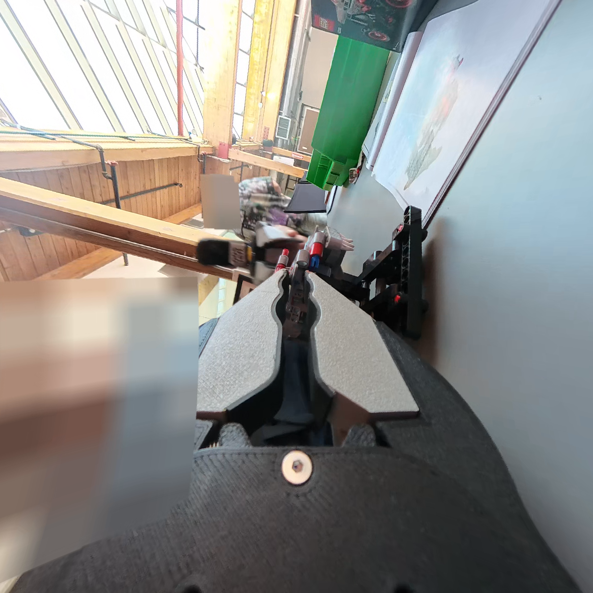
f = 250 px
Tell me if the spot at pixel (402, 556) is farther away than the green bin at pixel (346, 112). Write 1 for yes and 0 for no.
0

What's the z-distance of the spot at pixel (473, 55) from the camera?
Its depth is about 0.16 m.

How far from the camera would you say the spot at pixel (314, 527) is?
About 0.04 m from the camera.

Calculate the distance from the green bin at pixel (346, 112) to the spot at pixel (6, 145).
That's roughly 2.87 m.

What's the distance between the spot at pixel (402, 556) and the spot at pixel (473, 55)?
Just about 0.24 m.

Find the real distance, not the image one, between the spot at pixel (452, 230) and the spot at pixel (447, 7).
I'd say 0.25 m.

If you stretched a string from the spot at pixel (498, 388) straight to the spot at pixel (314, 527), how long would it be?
Best guess: 0.08 m.

